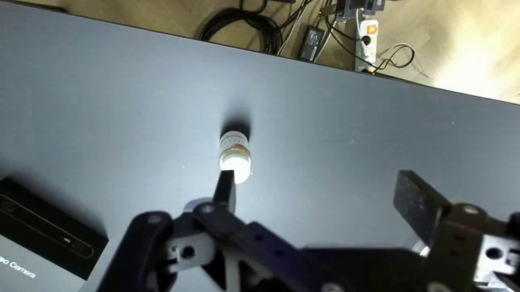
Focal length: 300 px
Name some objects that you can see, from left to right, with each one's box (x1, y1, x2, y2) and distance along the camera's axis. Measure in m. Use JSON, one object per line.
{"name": "black coiled cable", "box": [198, 0, 313, 54], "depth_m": 1.382}
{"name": "small white-capped bottle", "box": [219, 131, 251, 184], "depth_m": 0.417}
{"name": "black power adapter", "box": [298, 25, 325, 62], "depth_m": 1.395}
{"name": "white power strip", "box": [355, 19, 379, 72], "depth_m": 1.371}

